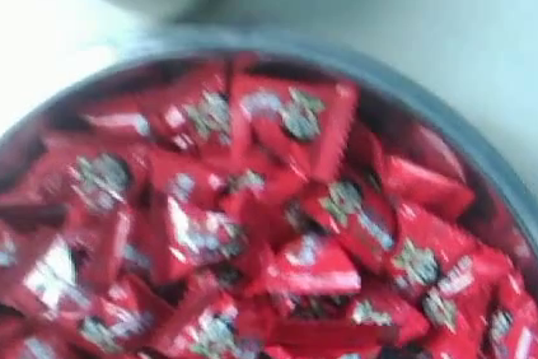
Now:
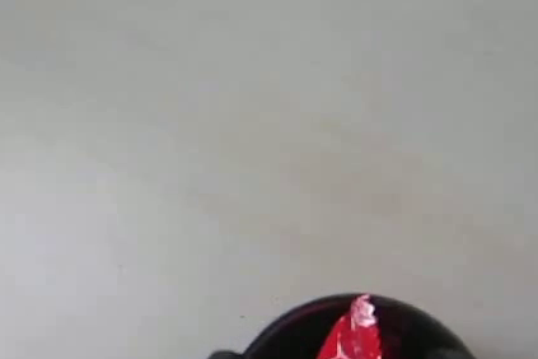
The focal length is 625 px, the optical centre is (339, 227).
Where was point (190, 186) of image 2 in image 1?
out of view
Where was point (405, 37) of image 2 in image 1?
out of view
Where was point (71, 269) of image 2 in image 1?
out of view
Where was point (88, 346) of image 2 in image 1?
out of view
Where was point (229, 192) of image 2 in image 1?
out of view
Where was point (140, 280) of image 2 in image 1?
out of view
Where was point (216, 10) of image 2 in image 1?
out of view
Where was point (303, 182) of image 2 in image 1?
out of view
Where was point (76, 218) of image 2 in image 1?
out of view
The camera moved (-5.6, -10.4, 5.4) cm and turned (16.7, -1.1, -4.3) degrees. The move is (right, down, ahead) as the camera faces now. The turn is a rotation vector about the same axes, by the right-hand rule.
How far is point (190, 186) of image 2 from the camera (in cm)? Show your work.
In image 1: out of view, so can't triangulate
Depth ≈ 24.8 cm
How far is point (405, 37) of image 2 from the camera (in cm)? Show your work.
In image 1: out of view, so can't triangulate
Depth ≈ 26.3 cm
